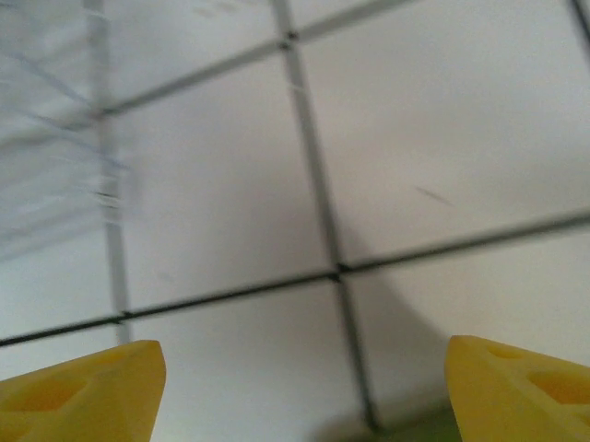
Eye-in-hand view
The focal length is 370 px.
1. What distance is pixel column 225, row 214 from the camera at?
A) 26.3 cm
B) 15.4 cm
B
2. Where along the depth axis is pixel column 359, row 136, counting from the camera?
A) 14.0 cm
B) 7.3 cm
A
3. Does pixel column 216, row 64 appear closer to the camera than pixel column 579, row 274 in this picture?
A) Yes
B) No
B
